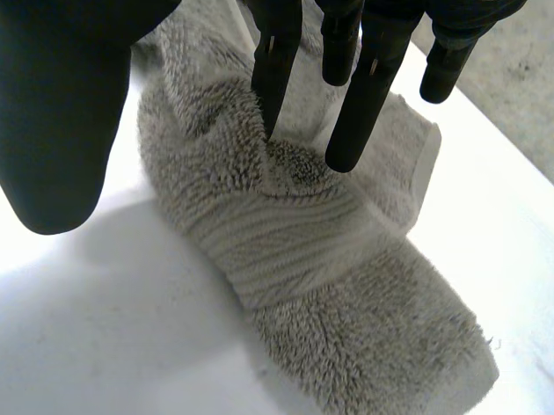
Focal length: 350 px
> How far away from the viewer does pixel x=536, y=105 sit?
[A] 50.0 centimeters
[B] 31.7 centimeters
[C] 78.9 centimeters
A
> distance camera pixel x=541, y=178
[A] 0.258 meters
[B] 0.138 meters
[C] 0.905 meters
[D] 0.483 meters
D
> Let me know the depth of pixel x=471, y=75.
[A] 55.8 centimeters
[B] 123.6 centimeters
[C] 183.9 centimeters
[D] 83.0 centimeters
A
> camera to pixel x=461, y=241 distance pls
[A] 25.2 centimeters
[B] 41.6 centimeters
A
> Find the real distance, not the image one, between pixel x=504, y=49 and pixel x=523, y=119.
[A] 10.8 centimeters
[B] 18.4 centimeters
A
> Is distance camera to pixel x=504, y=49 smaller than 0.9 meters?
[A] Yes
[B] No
A
